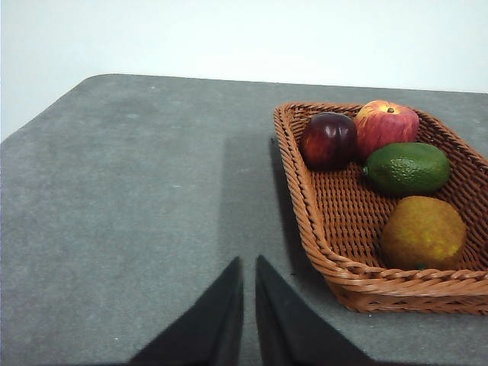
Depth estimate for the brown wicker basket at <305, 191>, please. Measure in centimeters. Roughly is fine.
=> 27
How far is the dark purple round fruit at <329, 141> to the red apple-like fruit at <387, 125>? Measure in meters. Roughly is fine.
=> 0.06
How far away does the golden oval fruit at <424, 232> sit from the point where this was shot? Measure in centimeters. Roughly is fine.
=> 25
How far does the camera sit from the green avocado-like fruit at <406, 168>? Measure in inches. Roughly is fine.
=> 13
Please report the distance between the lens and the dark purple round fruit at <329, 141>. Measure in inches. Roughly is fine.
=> 14
